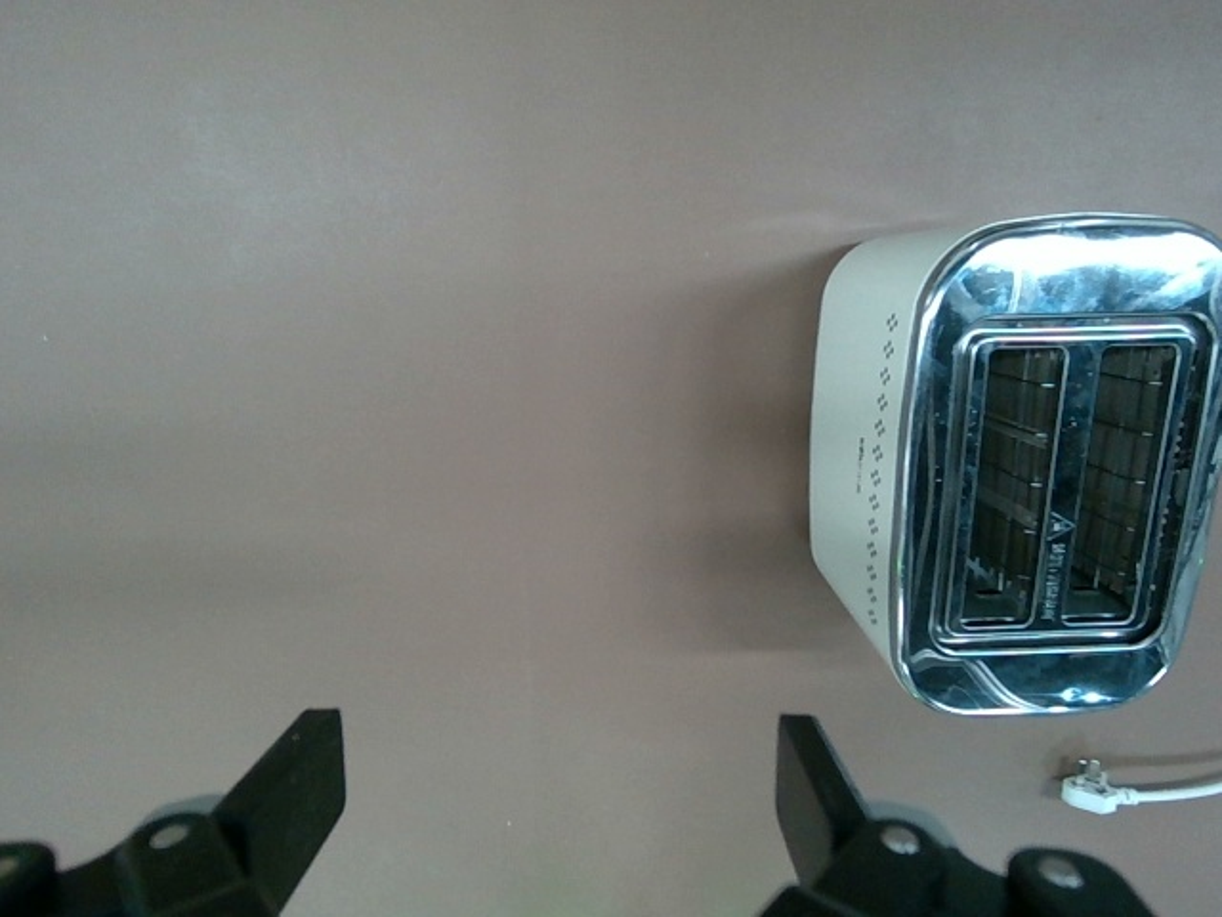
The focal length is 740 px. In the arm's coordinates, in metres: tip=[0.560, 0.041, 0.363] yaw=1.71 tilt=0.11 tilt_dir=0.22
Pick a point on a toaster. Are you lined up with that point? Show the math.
Toaster: at (1016, 402)
Spot straight below the gripper: (590, 430)
Error right in the picture ~ 0.212 m
Error up in the picture ~ 0.041 m
Picture right, in the arm's axes = (cos(yaw), sin(yaw)) = (cos(1.71), sin(1.71)) = (-0.139, 0.990)
Picture up, in the arm's axes = (-sin(yaw), cos(yaw)) = (-0.990, -0.139)
Move = error right * picture right + error up * picture up = 0.212 * (-0.139, 0.990) + 0.041 * (-0.990, -0.139) = (-0.070, 0.204) m
Goal = tip + move = (0.560, 0.041) + (-0.070, 0.204) = (0.490, 0.245) m
Distance to move = sqrt((-0.070)**2 + 0.204**2) = 0.216 m
Lined up (within 0.02 m)? 0.216 >= 0.02, so no
